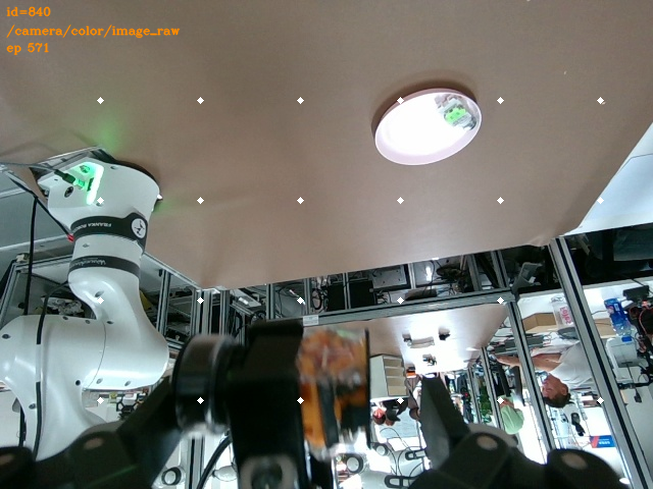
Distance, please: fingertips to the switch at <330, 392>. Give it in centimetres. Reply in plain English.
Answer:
Straight-line range from the fingertips to the switch at <330, 392>: 2.6 cm.
